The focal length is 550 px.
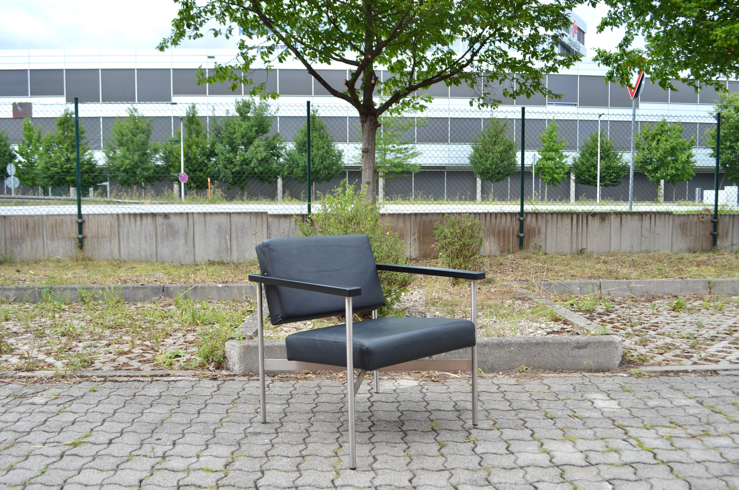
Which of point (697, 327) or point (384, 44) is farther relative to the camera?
point (384, 44)

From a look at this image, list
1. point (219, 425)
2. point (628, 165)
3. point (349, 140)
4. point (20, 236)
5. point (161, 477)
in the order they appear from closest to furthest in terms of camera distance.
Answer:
point (161, 477) < point (219, 425) < point (20, 236) < point (349, 140) < point (628, 165)

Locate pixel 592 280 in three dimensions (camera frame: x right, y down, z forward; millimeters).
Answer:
(2703, 428, 6660)

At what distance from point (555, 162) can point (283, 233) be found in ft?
84.1

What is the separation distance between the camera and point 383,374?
13.1 feet

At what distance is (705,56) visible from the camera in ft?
27.0

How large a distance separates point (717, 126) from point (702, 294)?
14.3 ft

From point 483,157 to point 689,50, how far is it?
954 centimetres

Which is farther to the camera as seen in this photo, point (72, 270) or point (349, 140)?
point (349, 140)

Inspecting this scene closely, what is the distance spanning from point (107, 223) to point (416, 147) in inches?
739

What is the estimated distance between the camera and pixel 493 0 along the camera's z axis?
22.4 feet

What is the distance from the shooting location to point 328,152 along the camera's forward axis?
1140cm

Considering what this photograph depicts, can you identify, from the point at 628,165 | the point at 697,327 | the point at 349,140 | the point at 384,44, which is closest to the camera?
the point at 697,327

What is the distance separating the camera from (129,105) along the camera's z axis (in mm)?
27906

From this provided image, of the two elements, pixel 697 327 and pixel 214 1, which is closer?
pixel 697 327

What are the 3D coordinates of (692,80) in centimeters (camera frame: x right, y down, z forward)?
(546, -278, 929)

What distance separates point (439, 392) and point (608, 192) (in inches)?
477

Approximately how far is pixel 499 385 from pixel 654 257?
19.7 ft

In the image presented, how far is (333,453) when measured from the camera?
2629 millimetres

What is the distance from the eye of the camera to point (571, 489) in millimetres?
2252

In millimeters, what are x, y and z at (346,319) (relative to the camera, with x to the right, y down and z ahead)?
(-104, 342, 2520)

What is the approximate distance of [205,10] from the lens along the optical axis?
7.62 m

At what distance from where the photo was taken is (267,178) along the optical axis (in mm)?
9234
